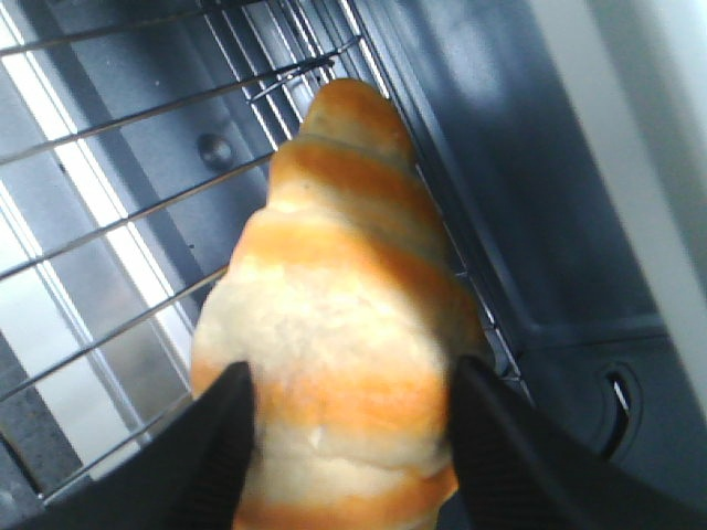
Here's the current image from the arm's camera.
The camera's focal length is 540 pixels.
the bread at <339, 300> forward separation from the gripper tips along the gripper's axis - 0.6cm
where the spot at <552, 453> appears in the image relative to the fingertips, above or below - below
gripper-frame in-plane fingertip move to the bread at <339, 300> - left: 0.4cm and up: 2.1cm
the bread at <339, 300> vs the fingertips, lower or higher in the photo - higher
